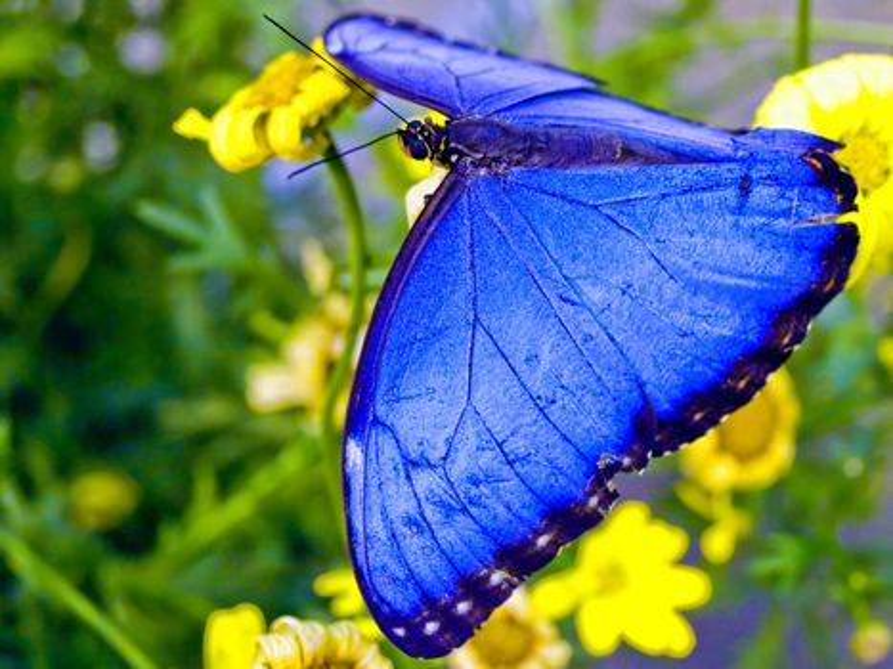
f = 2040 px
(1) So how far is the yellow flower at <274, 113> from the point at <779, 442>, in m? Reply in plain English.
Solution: In the real scene, the yellow flower at <274, 113> and the point at <779, 442> are separated by 0.096 metres, point to point.
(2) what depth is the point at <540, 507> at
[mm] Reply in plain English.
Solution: Looking through the camera, the point at <540, 507> is about 209 millimetres away.
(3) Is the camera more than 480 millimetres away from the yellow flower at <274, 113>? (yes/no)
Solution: No.
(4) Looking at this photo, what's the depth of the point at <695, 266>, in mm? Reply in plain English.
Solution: Seen from the camera, the point at <695, 266> lies at a depth of 212 millimetres.
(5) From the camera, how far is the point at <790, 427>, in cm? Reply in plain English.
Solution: Seen from the camera, the point at <790, 427> lies at a depth of 28.3 centimetres.
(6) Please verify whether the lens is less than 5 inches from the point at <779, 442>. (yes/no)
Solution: No.
